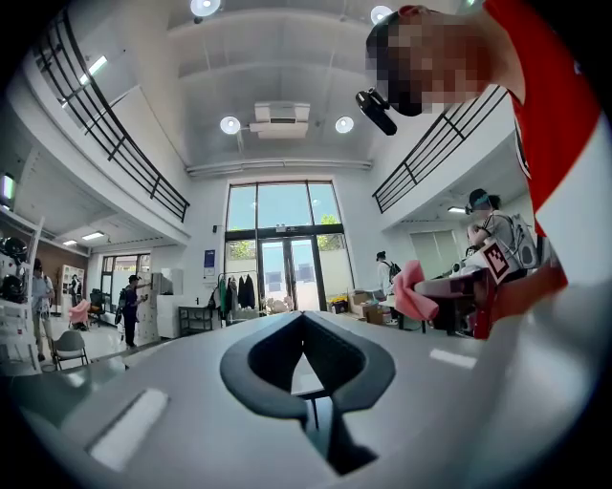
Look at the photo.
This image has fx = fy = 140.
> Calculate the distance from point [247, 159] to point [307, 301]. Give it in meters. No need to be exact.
4.6
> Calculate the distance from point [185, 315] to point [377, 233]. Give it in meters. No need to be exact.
5.7
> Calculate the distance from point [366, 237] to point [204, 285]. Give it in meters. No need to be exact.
4.6
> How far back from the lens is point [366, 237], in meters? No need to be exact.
4.1
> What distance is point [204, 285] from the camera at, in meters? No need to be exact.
3.1
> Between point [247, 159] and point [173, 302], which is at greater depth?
point [247, 159]
